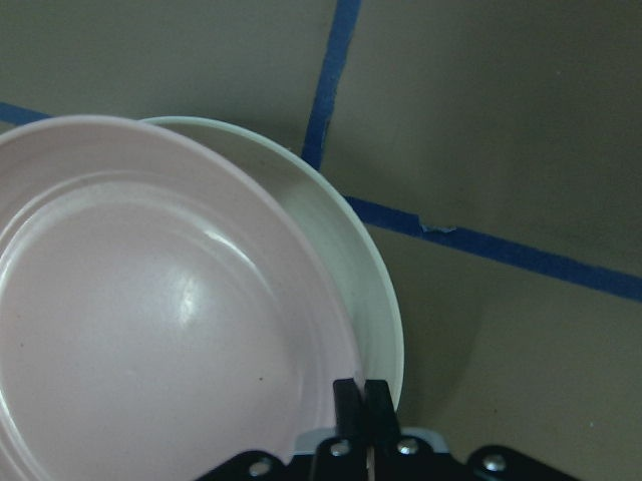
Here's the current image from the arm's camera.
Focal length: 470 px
Q1. Give the pixel coordinates of a cream plate. It may not be in the frame, in which case answer "missing".
A1. 372,302

Q2. Seen from the camera, which is farther off, point 424,386 or point 551,28?
A2. point 424,386

Q3. Depth estimate for point 521,305, please. Answer in millimetres. Just the number.
A3. 201

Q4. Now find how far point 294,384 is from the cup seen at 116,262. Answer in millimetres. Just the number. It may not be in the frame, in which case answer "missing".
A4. missing

